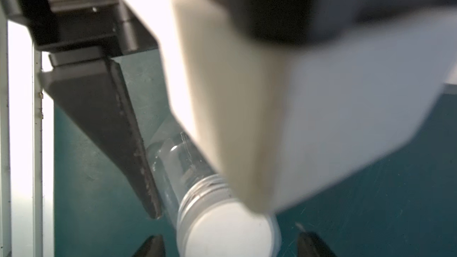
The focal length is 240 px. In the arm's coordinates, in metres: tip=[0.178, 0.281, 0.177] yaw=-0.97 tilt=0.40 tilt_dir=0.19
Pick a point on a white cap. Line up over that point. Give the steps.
White cap: pixel (230, 239)
Spot straight below the gripper: (228, 249)
Error right in the picture ≈ 0.000 m
Error up in the picture ≈ 0.006 m
Picture right, in the arm's axes = (cos(yaw), sin(yaw)) = (cos(-0.97), sin(-0.97)) = (0.565, -0.825)
Picture up, in the arm's axes = (-sin(yaw), cos(yaw)) = (0.825, 0.565)
Move = error right · picture right + error up · picture up = 0.000 · (0.565, -0.825) + 0.006 · (0.825, 0.565) = (0.005, 0.003) m
Goal = tip + move = (0.178, 0.281) + (0.005, 0.003) = (0.183, 0.284) m
Length of the move = √(0.005² + 0.003²) = 0.006 m
Lined up before the move (within 0.02 m)? 0.006 < 0.02, so yes
